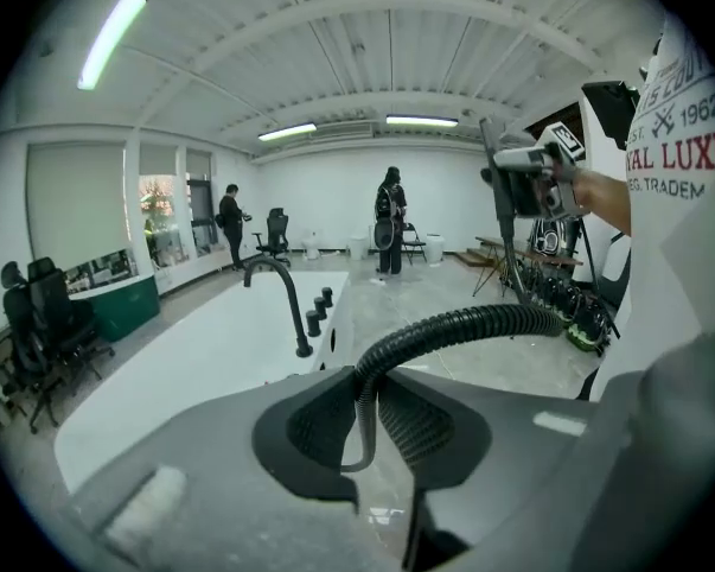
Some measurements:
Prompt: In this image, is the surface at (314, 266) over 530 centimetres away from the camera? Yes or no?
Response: No

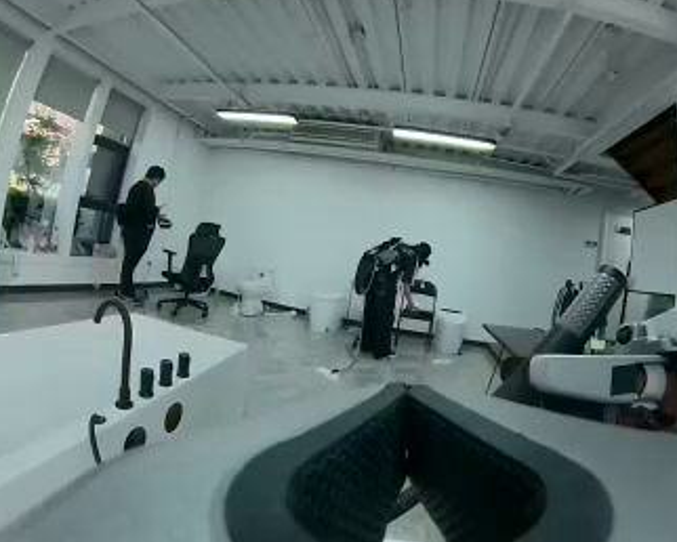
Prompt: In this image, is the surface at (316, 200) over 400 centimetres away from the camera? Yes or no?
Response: Yes

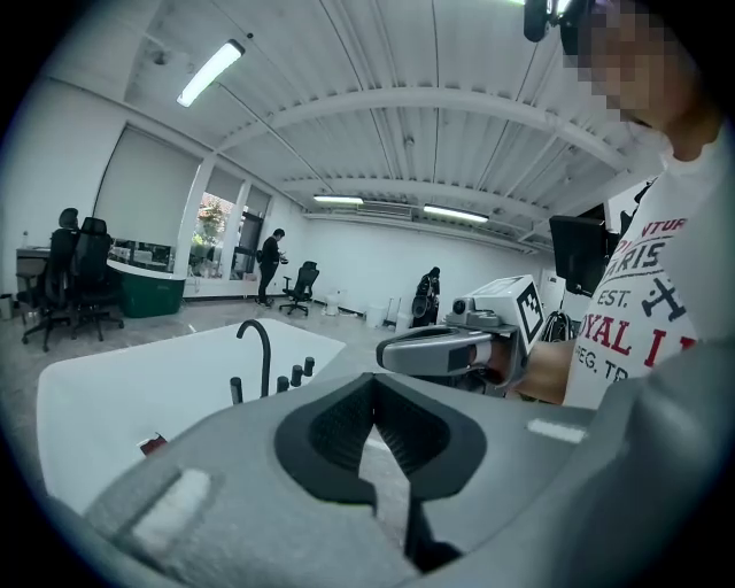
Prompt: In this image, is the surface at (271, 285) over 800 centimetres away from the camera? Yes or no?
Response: No

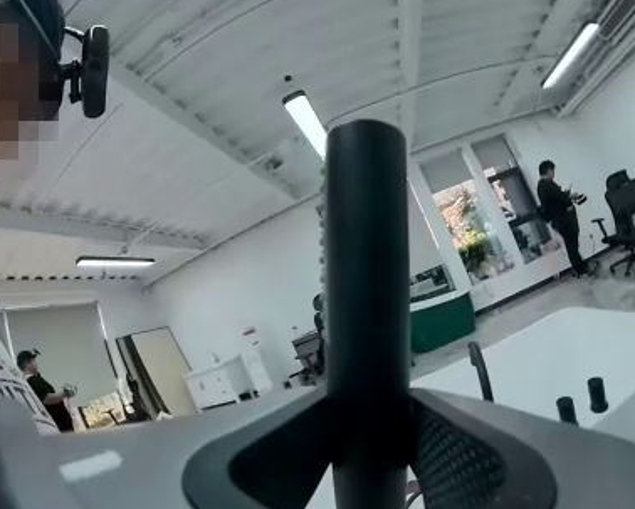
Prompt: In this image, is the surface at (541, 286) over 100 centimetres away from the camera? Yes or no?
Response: Yes

